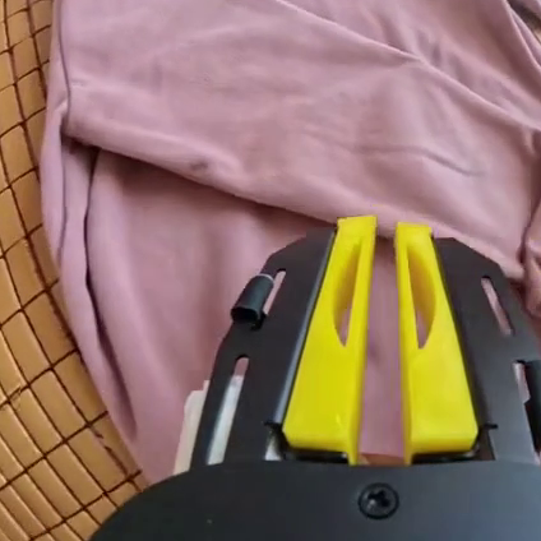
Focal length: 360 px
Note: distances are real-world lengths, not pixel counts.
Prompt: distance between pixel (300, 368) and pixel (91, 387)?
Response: 17.9 centimeters

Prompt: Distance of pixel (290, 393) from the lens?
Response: 7.4 centimeters

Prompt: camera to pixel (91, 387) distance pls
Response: 20.6 centimeters

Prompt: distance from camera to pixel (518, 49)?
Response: 22.0 centimeters

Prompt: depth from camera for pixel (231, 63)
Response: 23.3 centimeters

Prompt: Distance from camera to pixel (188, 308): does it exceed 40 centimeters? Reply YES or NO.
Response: NO

